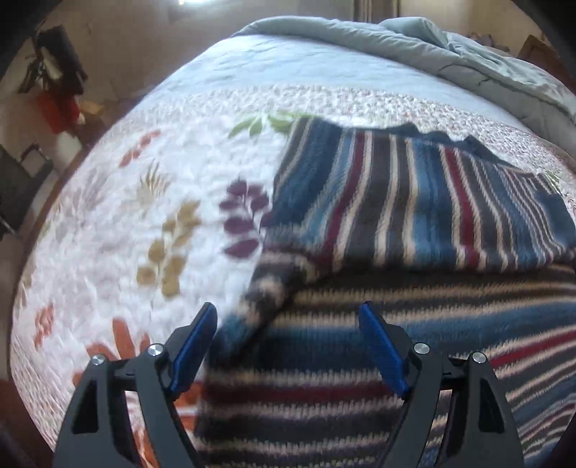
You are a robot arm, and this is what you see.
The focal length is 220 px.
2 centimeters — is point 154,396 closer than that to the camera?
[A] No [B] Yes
A
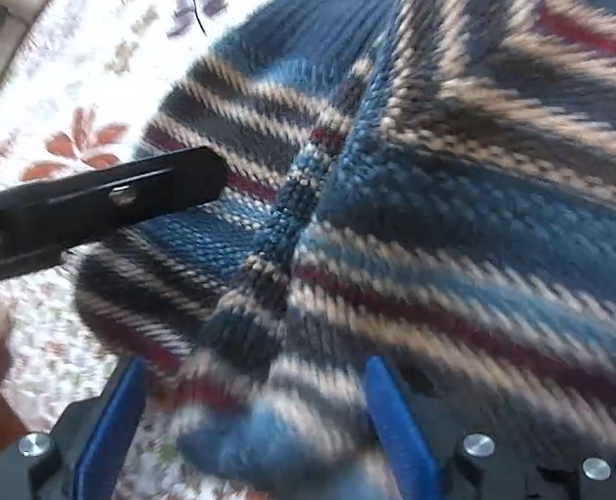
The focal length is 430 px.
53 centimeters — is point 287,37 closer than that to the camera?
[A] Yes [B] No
A
